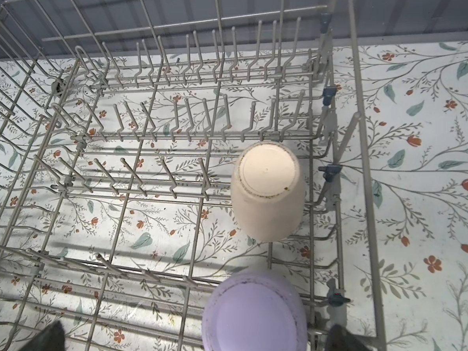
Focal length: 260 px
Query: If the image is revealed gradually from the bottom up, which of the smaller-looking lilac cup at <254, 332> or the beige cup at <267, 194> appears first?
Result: the smaller-looking lilac cup
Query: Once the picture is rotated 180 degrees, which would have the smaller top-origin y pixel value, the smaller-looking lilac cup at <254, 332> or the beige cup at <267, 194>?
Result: the smaller-looking lilac cup
